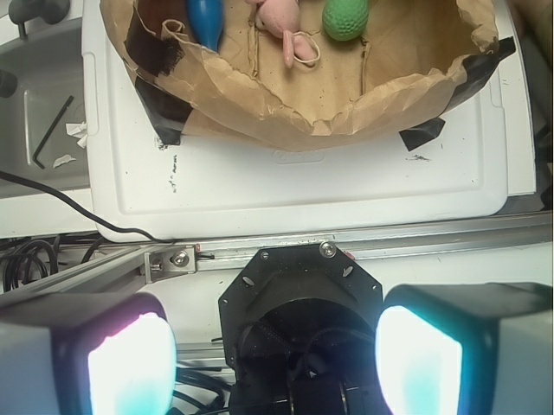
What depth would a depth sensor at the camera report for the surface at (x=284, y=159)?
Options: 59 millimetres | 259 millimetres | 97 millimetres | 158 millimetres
259 millimetres
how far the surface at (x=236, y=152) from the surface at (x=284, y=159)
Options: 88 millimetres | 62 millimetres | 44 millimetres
44 millimetres
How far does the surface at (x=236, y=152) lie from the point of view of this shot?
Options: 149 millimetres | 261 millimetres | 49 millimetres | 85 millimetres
261 millimetres
